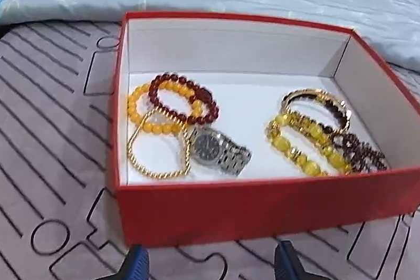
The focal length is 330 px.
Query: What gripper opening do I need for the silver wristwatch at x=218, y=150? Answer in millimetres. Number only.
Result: 25
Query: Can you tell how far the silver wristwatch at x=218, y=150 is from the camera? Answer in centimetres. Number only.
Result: 22.6
